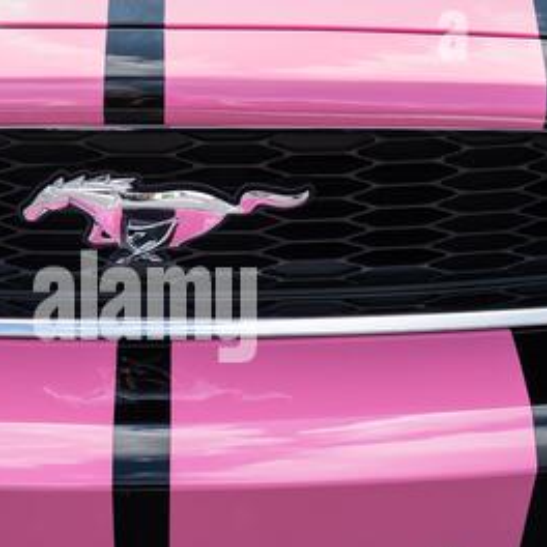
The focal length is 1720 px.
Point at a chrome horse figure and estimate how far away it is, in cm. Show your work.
Position in the image: (148, 212)
Edges: (23, 212), (303, 204)
Size in the image = √((303 - 23)² + (212 - 204)²) = 280 px
True size ≈ 19.5 cm
Distance from the camera = focal length · true size / size in the image = 1720 · 19.5 / 280 = 119.8 cm
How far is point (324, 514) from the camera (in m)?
1.147
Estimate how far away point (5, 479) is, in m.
1.135
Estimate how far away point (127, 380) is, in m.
1.183
